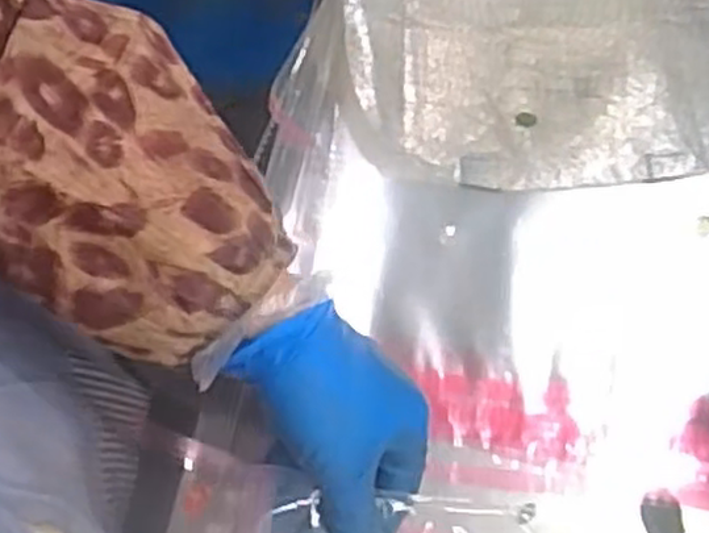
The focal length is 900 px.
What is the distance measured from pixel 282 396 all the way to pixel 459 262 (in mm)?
176

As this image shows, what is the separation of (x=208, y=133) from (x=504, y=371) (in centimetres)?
21.2

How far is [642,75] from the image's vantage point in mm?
511

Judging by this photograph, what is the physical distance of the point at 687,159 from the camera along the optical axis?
1.622 ft

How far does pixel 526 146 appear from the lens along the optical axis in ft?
1.64

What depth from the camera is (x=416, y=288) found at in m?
0.48

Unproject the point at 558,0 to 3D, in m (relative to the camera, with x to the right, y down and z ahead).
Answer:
(0.121, -0.158, 0.525)

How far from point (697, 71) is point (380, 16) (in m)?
0.18

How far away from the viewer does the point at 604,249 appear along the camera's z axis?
0.49 meters

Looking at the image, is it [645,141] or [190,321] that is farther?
[645,141]

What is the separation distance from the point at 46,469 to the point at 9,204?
4.68 inches

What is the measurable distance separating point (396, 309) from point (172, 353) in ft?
0.53

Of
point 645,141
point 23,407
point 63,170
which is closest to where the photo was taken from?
point 63,170

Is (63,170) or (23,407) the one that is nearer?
(63,170)

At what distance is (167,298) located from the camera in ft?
1.07

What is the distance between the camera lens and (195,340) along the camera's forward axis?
338 millimetres

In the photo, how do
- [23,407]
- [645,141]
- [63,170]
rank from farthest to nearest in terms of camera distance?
[645,141]
[23,407]
[63,170]

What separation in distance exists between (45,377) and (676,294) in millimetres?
322

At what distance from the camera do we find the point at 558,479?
45.4cm

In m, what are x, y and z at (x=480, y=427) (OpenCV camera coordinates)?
(0.064, 0.081, 0.458)

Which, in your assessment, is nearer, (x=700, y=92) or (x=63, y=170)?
(x=63, y=170)

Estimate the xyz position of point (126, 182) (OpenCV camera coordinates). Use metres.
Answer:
(-0.081, -0.030, 0.321)

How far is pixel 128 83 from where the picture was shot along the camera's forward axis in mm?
325
